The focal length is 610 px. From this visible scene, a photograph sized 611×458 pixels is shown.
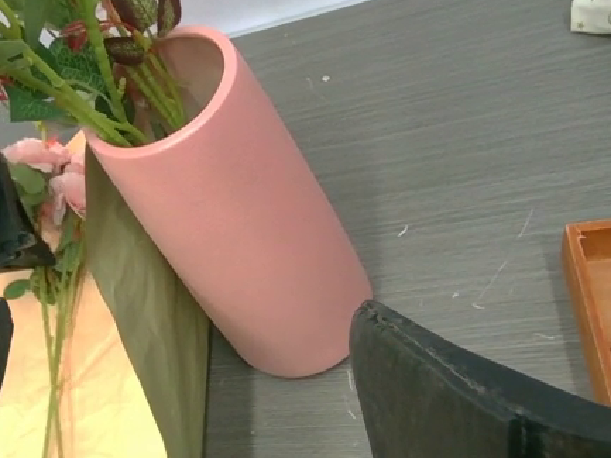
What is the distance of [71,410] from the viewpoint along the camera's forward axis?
1.709ft

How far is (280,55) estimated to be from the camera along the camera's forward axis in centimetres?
70.4

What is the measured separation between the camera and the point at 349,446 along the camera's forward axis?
45.4cm

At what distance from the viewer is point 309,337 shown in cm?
43.4

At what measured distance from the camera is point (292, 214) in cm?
35.3

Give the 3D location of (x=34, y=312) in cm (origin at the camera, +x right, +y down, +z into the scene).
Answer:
(-28.0, 8.7, 59.4)

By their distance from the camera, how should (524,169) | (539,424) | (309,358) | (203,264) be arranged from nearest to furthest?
(539,424)
(203,264)
(309,358)
(524,169)

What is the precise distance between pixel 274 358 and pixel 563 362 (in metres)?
0.197

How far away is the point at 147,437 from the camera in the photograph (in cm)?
49.2

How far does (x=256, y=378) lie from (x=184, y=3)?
0.470 m

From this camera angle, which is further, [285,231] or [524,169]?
[524,169]

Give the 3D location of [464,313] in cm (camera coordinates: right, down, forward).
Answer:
(11.7, 6.4, 49.0)

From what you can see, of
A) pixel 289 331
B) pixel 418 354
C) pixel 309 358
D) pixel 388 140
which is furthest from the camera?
pixel 388 140

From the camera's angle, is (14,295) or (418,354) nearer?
(418,354)

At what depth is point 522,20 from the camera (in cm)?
63.5

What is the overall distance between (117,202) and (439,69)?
1.283 ft

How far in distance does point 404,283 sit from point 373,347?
38.5 centimetres

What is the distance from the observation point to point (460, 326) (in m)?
0.485

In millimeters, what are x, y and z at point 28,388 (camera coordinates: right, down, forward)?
(-263, 153, 544)

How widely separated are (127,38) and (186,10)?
0.474m

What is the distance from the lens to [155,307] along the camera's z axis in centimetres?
37.1

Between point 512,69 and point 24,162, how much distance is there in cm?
46.3

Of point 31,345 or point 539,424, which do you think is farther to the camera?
point 31,345
